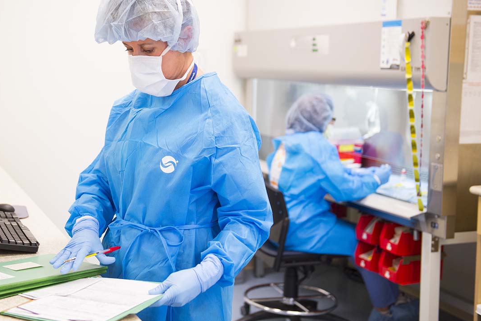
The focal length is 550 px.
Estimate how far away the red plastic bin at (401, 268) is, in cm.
246.1
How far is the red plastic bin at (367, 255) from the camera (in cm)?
265.4
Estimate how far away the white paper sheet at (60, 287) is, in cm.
113.3
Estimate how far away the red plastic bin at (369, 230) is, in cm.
264.3
